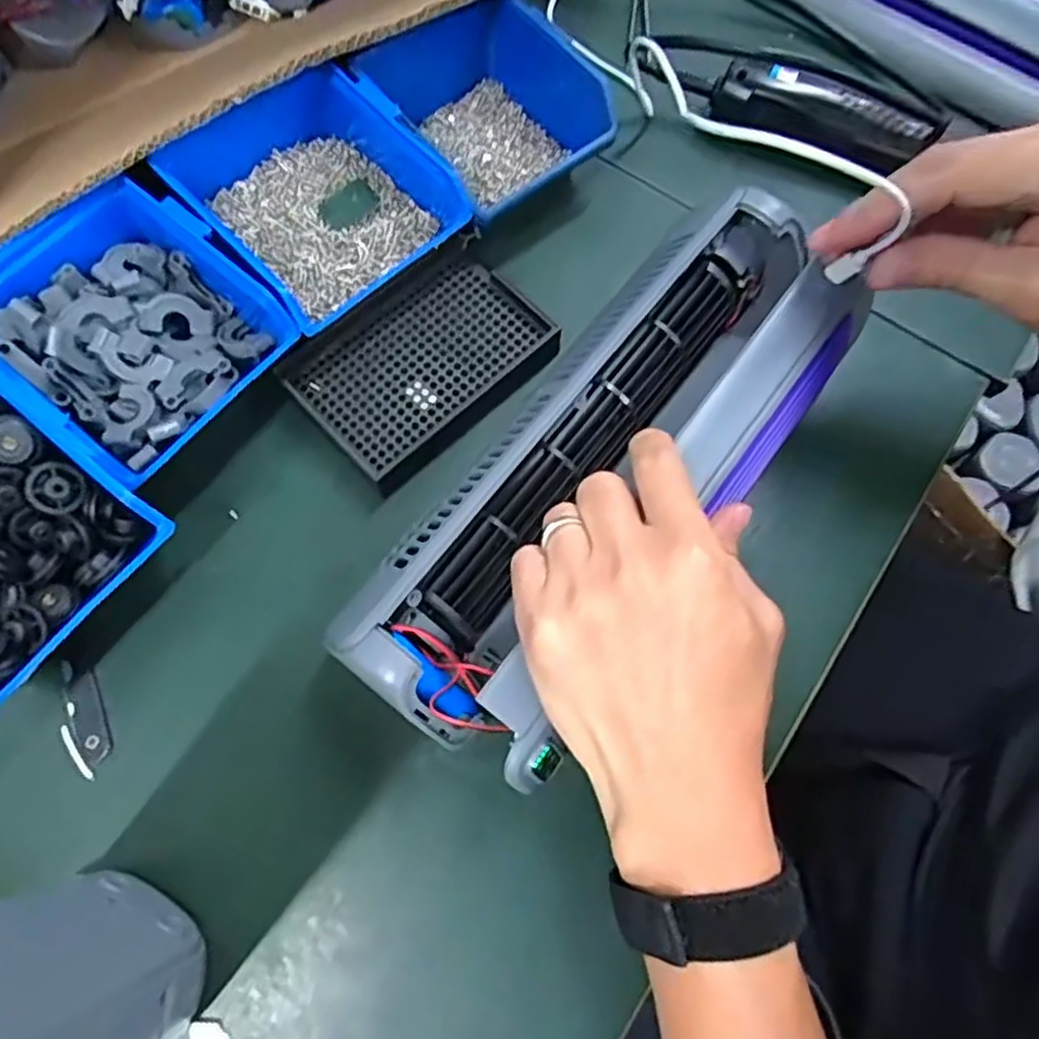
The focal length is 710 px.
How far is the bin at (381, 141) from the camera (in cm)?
39.7
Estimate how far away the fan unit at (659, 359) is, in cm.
35.0
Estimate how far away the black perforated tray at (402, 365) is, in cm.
40.6
